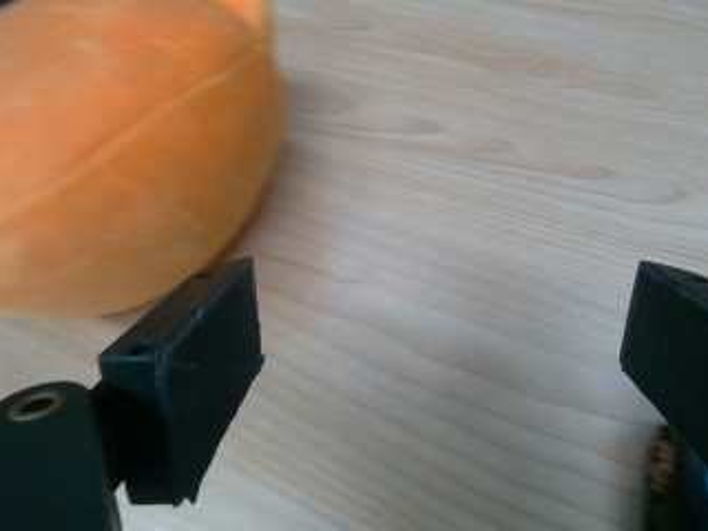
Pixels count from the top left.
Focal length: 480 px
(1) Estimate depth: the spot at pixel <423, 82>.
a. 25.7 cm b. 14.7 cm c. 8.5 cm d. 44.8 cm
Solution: a
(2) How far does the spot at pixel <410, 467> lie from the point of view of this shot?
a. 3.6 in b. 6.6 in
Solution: b
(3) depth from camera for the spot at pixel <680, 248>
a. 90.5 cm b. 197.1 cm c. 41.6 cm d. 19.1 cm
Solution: d
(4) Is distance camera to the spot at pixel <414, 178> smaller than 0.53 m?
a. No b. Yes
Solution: b
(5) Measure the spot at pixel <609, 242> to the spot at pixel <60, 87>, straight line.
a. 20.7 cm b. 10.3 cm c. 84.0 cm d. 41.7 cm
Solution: a
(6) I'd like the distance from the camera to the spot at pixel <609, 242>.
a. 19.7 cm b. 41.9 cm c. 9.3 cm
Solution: a
